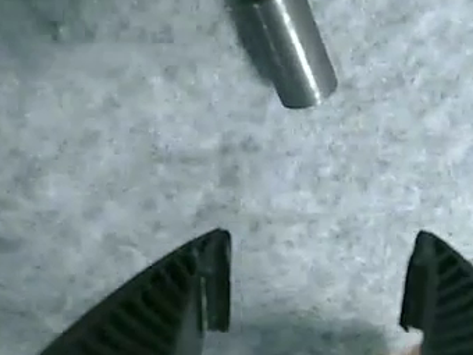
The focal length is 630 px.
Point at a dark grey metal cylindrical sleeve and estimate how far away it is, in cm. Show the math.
Location: (291, 41)
Edges: (268, 50), (318, 31)
Size in pixels = sqrt((318 - 268)**2 + (50 - 31)**2) = 53 px
True size ~ 1.5 cm
Depth = focal length * true size / size in pixels = 630 * 1.5 / 53 = 17.8 cm
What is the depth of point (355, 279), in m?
0.231
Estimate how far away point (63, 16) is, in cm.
17.8
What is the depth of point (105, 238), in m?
0.219
